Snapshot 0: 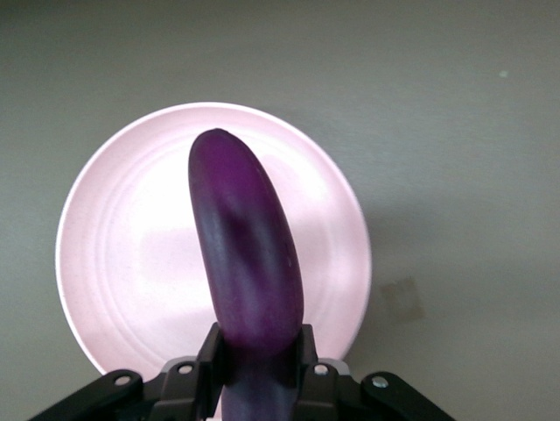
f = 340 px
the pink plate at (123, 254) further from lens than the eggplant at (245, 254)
yes
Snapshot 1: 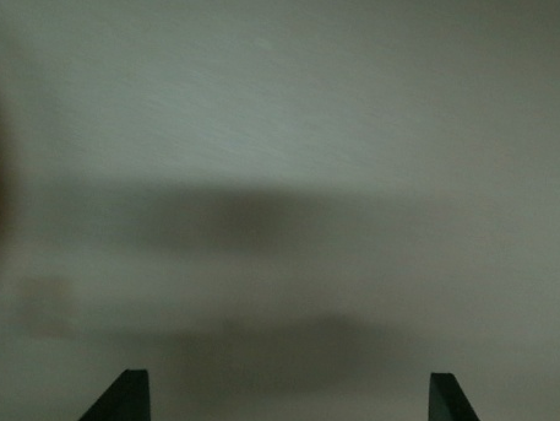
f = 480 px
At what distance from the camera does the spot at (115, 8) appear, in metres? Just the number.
0.221
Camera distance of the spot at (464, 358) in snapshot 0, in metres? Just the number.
0.220
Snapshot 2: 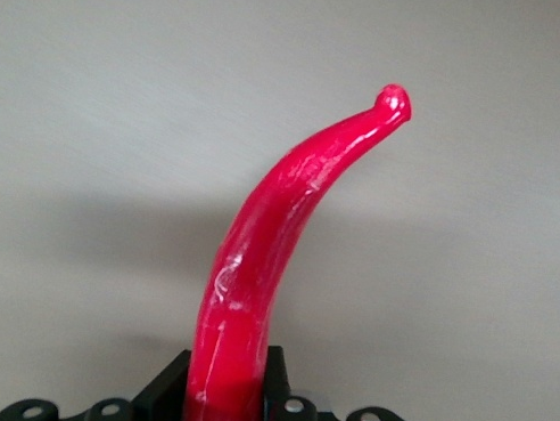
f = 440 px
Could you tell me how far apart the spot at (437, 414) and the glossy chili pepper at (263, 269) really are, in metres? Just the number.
0.144
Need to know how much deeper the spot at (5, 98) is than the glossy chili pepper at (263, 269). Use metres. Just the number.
0.053
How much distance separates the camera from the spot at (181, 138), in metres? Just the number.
0.195
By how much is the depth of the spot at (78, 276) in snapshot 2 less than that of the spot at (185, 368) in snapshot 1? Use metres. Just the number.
0.043
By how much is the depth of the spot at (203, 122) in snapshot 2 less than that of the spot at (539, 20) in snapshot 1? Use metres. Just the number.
0.036
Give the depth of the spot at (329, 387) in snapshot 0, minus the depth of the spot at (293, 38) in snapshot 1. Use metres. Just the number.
-0.120
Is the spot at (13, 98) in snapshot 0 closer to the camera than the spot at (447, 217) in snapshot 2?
no
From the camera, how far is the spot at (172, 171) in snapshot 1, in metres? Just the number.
0.228
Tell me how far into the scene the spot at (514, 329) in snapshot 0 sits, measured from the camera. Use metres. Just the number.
0.217
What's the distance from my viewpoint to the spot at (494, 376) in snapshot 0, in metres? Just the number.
0.219
